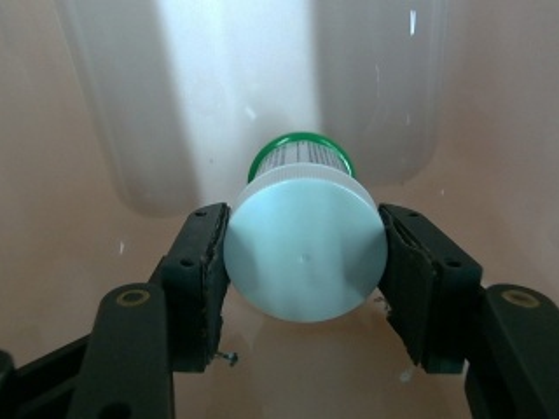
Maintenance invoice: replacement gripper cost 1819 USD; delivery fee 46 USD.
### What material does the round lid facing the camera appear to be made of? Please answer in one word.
Plastic

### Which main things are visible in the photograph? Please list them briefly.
A capped container, black gripper fingers, a smooth pale surface

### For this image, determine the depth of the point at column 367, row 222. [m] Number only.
0.078

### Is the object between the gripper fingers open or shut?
It is shut, with its lid in place.

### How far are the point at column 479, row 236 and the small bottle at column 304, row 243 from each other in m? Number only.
0.156

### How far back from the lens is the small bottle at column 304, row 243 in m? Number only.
0.077

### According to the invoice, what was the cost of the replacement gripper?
The replacement gripper cost 1819 USD.

